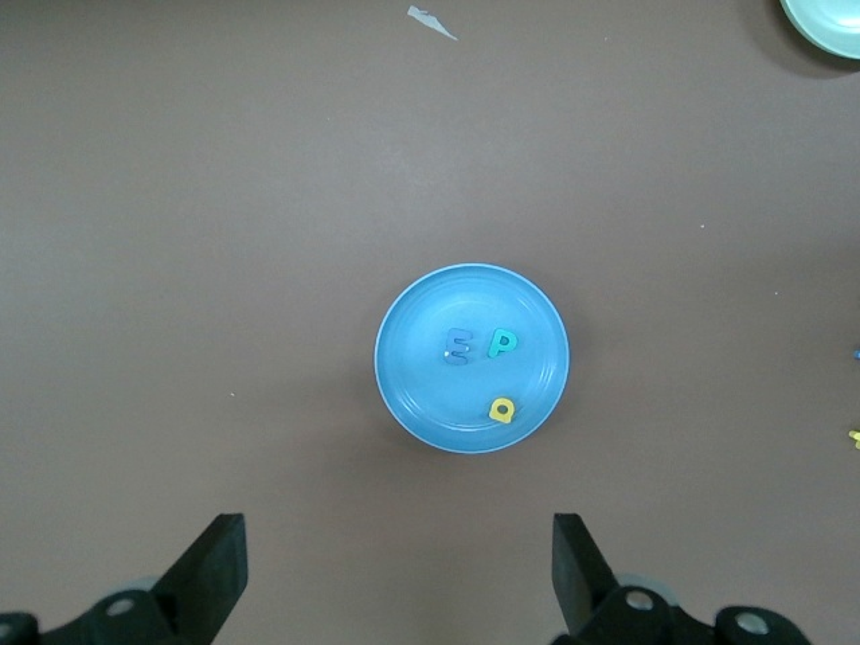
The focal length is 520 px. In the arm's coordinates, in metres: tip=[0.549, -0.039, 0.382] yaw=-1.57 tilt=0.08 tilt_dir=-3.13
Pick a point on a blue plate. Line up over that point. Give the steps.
Blue plate: at (473, 352)
Where the gripper would land: (423, 325)
Gap right in the image: about 0.051 m
Gap up in the image: about -0.029 m
Image right, in the arm's axes = (cos(yaw), sin(yaw)) = (cos(-1.57), sin(-1.57)) = (0.001, -1.000)
Image up, in the arm's axes = (-sin(yaw), cos(yaw)) = (1.000, 0.001)
Move = gap right * image right + gap up * image up = 0.051 * (0.001, -1.000) + (-0.029) * (1.000, 0.001) = (-0.029, -0.051) m
Target = tip + move = (0.549, -0.039) + (-0.029, -0.051) = (0.520, -0.090) m
Length of the move = sqrt((-0.029)^2 + (-0.051)^2) = 0.059 m
Lined up to begin with (within 0.02 m)? 0.059 >= 0.02, so no
